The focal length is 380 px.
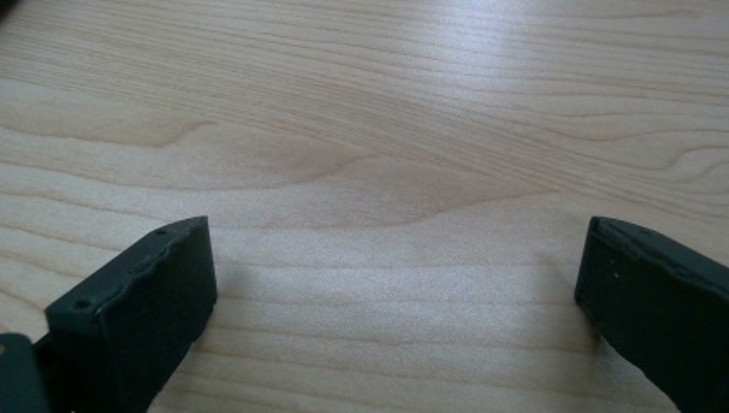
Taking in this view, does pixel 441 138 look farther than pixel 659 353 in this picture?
Yes

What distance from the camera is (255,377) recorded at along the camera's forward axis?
0.088 meters

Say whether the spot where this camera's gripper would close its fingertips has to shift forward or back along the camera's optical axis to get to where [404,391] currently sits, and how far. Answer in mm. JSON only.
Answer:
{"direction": "back", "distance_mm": 26}

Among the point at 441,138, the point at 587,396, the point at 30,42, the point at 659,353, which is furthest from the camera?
the point at 30,42

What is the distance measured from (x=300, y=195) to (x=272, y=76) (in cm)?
5.0

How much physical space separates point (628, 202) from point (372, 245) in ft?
0.251

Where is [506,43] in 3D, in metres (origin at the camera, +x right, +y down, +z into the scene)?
(0.053, -0.061, 0.139)

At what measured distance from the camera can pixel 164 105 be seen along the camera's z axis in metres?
0.126

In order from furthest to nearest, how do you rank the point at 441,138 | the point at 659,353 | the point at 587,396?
the point at 441,138 → the point at 587,396 → the point at 659,353

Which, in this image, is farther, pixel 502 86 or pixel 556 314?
pixel 502 86

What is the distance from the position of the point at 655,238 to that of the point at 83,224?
0.461 feet

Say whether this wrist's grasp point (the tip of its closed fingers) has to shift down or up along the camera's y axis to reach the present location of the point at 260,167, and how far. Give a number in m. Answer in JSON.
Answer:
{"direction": "up", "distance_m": 0.018}

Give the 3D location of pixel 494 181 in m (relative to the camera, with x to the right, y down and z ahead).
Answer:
(0.039, -0.007, 0.112)

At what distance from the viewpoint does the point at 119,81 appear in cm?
13.1

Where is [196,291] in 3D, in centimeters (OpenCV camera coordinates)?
(-3.4, 1.8, 7.7)

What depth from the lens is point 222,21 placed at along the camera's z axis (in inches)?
5.70

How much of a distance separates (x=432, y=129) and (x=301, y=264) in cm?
6.0

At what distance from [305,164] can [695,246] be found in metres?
0.113

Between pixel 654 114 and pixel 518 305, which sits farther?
pixel 654 114

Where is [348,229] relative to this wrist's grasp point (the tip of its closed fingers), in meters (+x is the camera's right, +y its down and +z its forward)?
(-0.013, 0.000, -0.007)

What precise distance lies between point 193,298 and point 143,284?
0.016 m

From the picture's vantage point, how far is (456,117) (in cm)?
12.3

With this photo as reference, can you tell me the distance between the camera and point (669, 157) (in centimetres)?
11.6

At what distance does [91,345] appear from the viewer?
5.4cm

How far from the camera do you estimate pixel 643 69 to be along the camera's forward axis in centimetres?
13.3

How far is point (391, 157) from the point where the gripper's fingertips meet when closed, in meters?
0.022

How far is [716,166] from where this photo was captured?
11.5cm
